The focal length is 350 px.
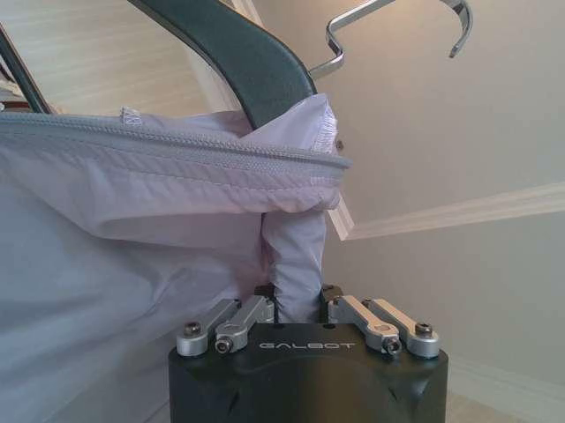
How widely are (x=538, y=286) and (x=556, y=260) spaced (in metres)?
0.186

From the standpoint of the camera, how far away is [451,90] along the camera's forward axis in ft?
5.820

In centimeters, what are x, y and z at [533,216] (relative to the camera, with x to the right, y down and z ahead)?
(116.6, 1.0, 156.2)

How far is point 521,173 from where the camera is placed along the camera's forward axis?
65.00 inches

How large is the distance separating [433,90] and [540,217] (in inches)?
32.62

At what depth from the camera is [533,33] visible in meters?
1.403

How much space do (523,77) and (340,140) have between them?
1.234 meters

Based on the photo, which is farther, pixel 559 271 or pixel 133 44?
pixel 133 44

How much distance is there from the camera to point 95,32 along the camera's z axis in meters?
3.427

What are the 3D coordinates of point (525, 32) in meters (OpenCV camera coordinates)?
(1.029, -0.759, 1.424)

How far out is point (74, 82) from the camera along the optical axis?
329.4cm

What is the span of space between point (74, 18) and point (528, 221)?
162.66 inches

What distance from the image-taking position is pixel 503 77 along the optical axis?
1.559 m

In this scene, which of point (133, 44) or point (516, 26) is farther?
point (133, 44)

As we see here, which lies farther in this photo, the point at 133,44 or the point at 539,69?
the point at 133,44

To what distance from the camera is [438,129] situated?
1928 mm

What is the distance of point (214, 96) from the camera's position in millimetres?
3792

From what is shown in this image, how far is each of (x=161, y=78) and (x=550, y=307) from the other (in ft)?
12.182

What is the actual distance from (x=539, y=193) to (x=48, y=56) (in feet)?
13.186

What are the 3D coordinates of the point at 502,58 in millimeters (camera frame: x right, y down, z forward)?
(1004, -698, 1530)

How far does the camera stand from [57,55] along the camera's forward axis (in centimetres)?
326.9
